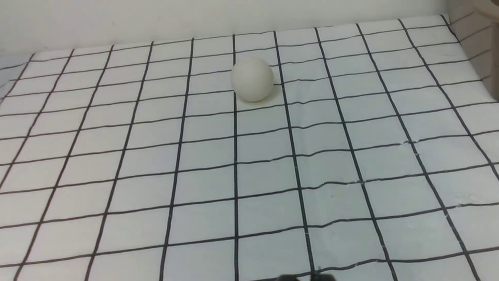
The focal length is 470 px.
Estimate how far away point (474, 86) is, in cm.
42.9
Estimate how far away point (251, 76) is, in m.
0.42
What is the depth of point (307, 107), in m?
0.42
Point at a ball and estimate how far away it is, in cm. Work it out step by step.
Location: (253, 79)
Edges: (252, 57), (252, 101)
Size in pixels = 101 − 57 = 44 px
Actual size ≈ 4.0 cm
Distance from the camera = focal length × actual size ÷ size in pixels = 470 × 4.0 ÷ 44 = 42.7 cm
